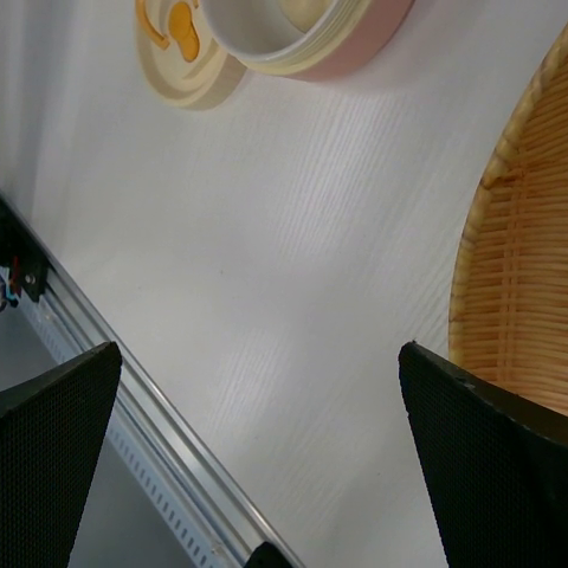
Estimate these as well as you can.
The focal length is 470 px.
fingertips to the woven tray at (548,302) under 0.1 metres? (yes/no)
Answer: no
